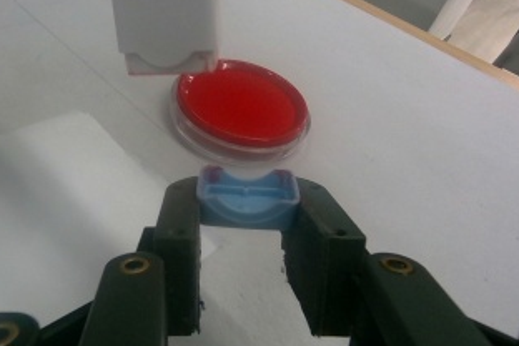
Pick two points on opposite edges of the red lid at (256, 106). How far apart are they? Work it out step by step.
Real span ≈ 7.4 cm
Edge pixels: (176, 90), (307, 116)
Span in the image = √((307 - 176)² + (116 - 90)²) = 134 px
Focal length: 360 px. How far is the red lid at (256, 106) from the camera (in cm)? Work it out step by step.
Distance = focal length · real span / span in the image = 360 · 7.4 / 134 = 19.9 cm
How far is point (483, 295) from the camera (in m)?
0.163
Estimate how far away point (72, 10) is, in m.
0.261
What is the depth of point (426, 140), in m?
0.238
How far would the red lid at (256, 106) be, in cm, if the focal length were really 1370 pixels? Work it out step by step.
Distance = focal length · real span / span in the image = 1370 · 7.4 / 134 = 75.7 cm
